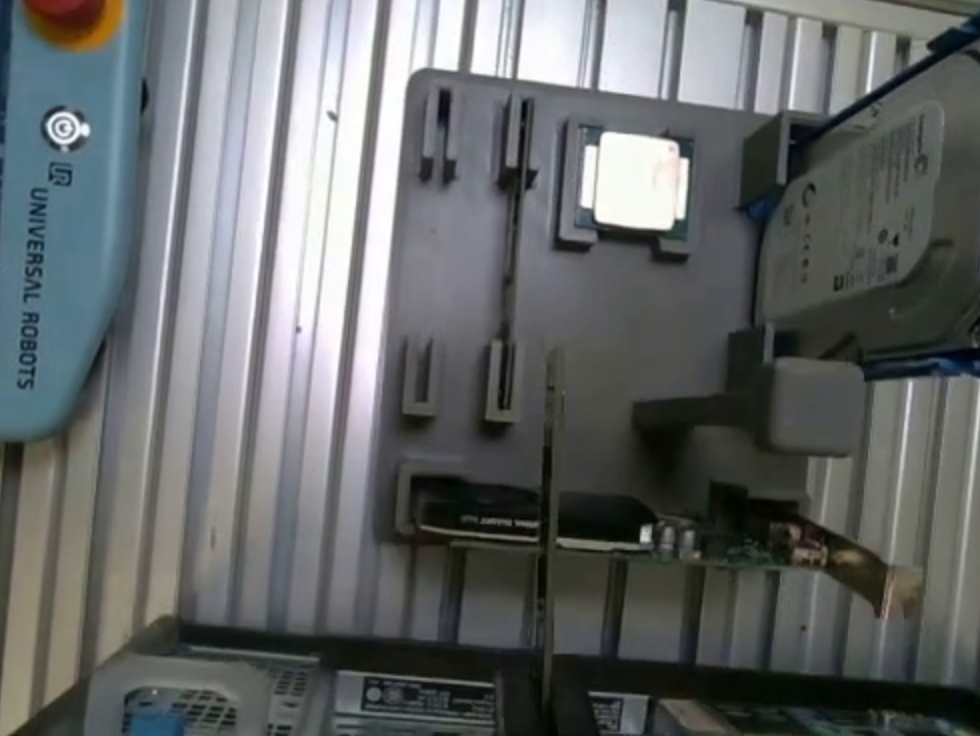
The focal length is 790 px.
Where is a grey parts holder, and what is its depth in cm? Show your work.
Pixel: (513, 267)
Endpoints: (389, 305), (753, 270)
Apparent size = √((753 - 389)² + (305 - 270)²) = 366 px
Real size ≈ 17.7 cm
Depth = focal length · real size / apparent size = 790 · 17.7 / 366 = 38.2 cm
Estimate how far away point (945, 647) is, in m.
0.403
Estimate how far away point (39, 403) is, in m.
0.310
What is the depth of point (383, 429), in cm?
36.0
